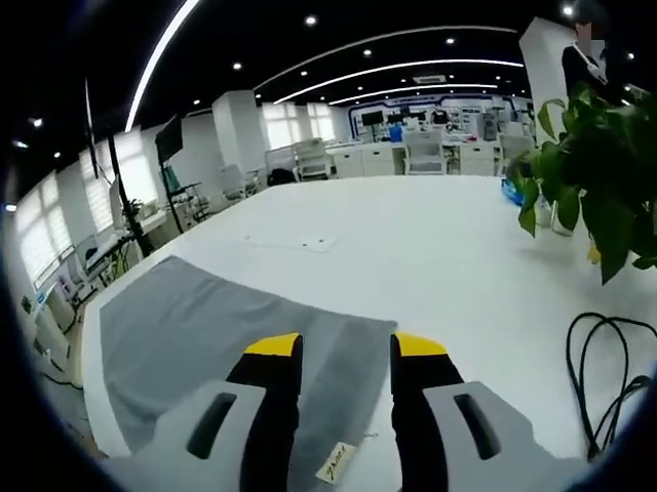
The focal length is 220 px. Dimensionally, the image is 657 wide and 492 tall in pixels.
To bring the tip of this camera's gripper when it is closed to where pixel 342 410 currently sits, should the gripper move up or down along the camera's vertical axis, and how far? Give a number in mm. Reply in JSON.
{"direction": "down", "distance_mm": 94}

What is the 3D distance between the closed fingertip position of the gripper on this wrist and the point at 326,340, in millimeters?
113

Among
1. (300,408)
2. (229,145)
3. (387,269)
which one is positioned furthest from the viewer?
(229,145)

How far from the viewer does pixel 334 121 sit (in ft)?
19.809

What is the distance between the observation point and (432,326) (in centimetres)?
20.9

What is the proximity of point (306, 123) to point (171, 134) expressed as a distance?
538.5 centimetres

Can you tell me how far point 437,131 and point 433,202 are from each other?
2.114m

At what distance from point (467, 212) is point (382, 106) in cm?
671.6

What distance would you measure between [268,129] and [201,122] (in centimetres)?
186.0

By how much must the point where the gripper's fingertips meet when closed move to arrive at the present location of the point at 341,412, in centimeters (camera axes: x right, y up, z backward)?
(-1.0, -9.5, -1.5)

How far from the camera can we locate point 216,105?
11.648 ft

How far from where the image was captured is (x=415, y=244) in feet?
1.205

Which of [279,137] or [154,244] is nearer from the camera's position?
[154,244]

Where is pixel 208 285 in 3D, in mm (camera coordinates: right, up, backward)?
(-257, -92, -361)

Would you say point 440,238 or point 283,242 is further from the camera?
point 283,242

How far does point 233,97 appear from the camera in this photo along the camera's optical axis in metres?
3.451

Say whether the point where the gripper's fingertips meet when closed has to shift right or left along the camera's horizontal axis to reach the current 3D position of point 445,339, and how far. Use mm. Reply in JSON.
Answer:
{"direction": "right", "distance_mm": 98}

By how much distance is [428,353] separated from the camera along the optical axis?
80 millimetres

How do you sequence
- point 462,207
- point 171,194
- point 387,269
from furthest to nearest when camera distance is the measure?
point 171,194
point 462,207
point 387,269

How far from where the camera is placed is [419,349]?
84 millimetres

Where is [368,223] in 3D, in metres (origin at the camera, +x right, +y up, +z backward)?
(0.062, 0.033, -0.483)

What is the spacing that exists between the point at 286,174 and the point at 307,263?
2.457 metres

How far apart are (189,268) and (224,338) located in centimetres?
31.5

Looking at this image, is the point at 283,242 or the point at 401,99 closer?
the point at 283,242

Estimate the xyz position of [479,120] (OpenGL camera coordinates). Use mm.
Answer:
(2012, 1707, -2297)

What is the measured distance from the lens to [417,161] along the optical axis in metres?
2.304

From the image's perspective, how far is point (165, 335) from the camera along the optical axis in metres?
0.239
